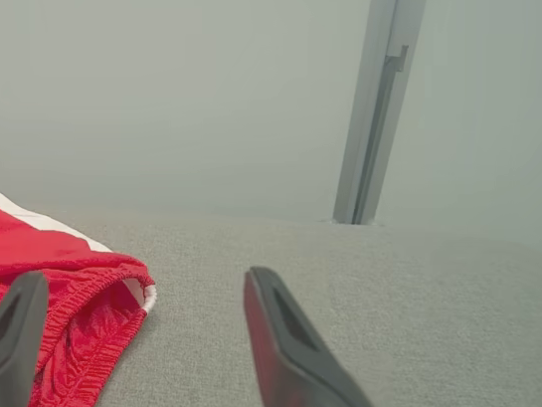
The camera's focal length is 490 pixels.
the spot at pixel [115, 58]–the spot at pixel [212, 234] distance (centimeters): 41
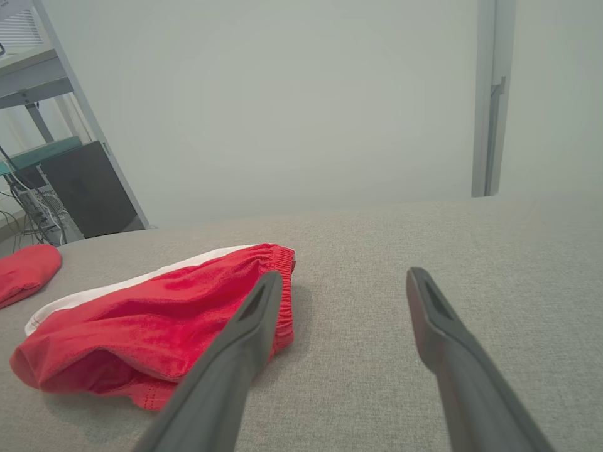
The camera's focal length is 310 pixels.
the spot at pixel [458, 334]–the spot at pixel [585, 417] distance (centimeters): 18
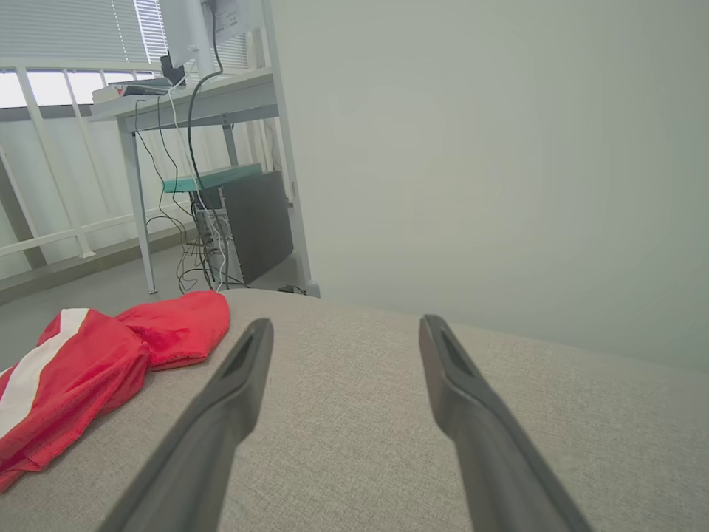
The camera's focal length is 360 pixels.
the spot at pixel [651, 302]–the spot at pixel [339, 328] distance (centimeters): 51
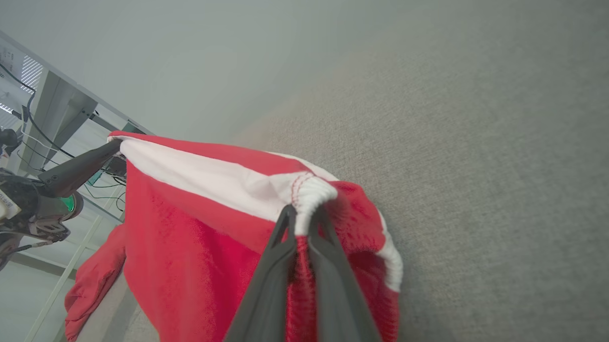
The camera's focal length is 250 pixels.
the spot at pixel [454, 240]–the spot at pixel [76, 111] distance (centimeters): 157
